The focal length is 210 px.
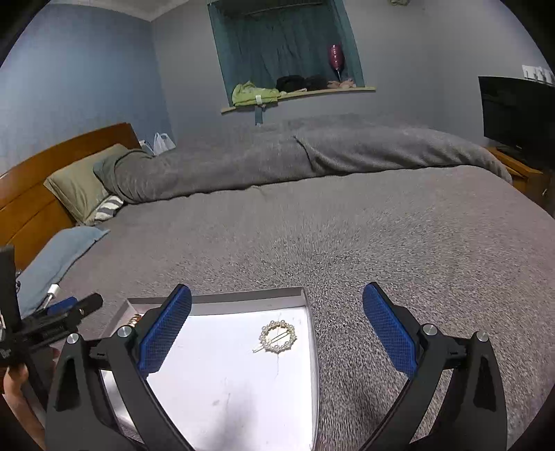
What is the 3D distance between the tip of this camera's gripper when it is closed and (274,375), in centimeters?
11.9

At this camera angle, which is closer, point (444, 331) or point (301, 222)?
point (444, 331)

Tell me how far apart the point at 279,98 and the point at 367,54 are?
1064 millimetres

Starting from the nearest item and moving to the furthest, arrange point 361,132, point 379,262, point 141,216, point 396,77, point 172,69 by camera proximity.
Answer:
point 379,262 < point 361,132 < point 141,216 < point 396,77 < point 172,69

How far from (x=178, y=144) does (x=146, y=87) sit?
801 millimetres

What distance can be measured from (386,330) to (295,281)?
21.7 centimetres

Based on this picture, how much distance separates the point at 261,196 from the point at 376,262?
39.0cm

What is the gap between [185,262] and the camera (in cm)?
39.4

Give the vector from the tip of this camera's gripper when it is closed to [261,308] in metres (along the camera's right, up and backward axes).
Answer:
(-0.018, -0.062, -0.120)

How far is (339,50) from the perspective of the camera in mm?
1767

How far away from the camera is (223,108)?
1948 millimetres

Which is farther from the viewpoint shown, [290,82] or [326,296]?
[290,82]

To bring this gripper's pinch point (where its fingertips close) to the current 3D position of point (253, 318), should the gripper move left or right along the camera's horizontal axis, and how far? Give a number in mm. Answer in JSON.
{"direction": "left", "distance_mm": 28}

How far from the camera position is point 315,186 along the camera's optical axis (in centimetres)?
57.8

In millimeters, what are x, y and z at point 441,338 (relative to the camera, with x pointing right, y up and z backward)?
(63, -42, -54)

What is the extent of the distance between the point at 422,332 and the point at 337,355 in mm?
147

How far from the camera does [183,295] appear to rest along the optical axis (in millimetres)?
100

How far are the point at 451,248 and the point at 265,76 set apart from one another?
2.750m

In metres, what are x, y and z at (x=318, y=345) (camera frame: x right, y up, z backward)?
(0.046, -0.123, -0.196)

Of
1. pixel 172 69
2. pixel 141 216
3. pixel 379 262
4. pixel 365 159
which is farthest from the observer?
pixel 172 69

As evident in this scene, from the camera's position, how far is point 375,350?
0.558 ft

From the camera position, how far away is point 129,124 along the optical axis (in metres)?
1.368

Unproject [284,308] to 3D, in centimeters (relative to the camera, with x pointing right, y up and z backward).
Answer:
(1.2, -9.8, -24.7)

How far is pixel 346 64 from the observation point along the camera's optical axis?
6.124ft

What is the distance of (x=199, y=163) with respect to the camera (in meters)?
0.789

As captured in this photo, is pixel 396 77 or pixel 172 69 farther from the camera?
pixel 172 69

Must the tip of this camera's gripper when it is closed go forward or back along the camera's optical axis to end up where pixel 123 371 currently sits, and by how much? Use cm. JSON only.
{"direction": "back", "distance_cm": 8.7}
